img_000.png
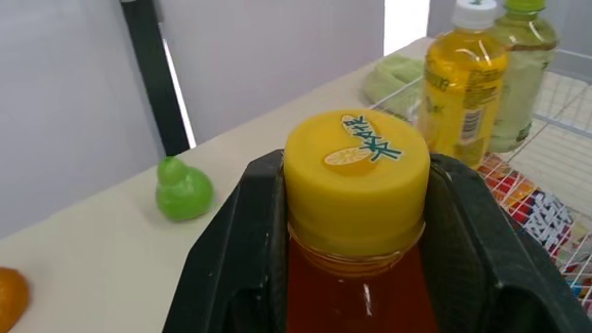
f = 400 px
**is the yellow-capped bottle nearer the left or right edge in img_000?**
right

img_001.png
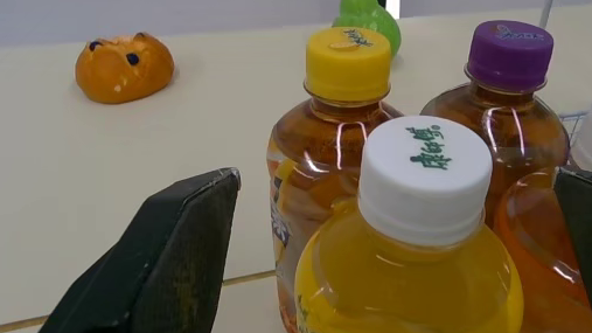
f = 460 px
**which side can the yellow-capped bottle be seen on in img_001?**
right

